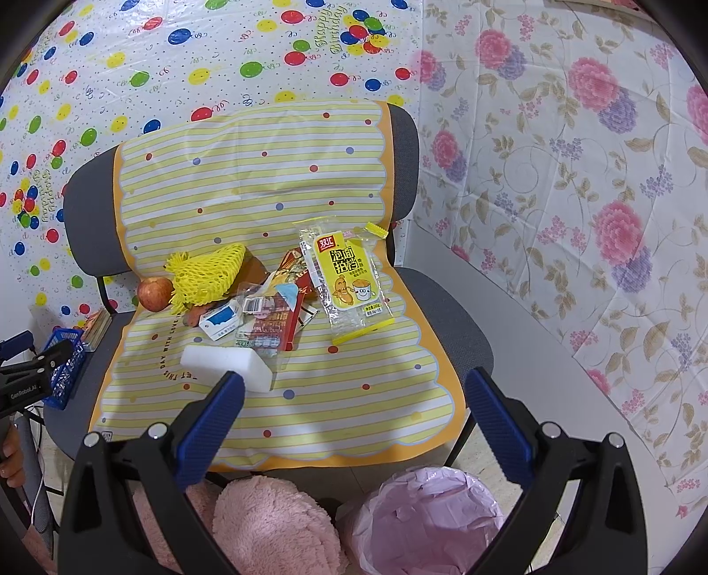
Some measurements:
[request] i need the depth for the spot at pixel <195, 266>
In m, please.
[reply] around 0.400 meters
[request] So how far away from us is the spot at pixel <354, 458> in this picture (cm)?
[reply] around 30.0 centimeters
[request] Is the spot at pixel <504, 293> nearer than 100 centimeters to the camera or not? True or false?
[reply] true
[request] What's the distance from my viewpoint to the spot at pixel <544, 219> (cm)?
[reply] around 43.9 centimeters
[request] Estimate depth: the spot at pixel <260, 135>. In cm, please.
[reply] around 41.9 centimeters
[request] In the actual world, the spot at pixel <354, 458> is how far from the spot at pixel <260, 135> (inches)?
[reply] around 21.4 inches
